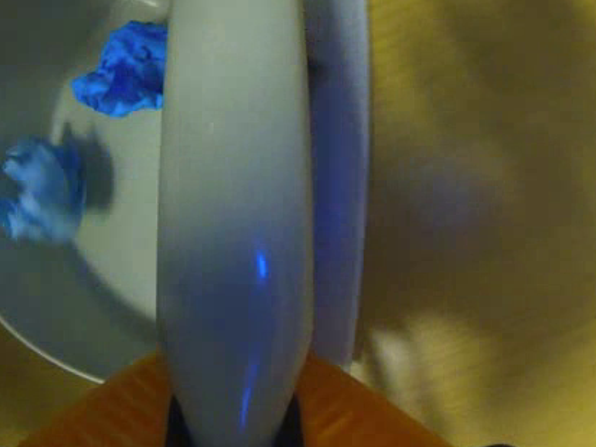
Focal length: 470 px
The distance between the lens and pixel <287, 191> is 101 mm.
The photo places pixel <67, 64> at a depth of 151 mm.
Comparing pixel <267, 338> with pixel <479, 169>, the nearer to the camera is pixel <267, 338>.
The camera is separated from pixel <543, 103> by 111 mm.
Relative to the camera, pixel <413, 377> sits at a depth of 134 mm.
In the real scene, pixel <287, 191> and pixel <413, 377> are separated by 81 mm, point to point.
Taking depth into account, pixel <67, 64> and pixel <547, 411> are 220 mm apart.
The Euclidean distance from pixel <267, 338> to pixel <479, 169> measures 75 mm.
